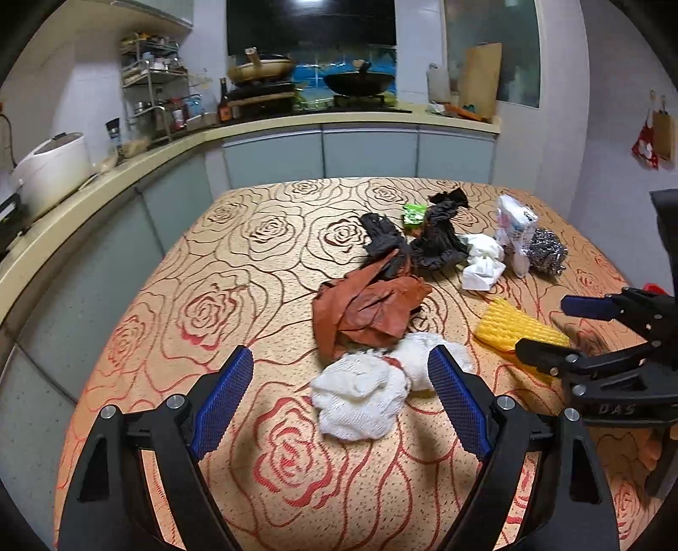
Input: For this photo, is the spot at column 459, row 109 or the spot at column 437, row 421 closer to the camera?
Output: spot at column 437, row 421
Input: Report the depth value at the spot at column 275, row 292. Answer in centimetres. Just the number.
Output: 22.7
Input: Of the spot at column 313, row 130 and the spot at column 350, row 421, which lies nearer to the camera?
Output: spot at column 350, row 421
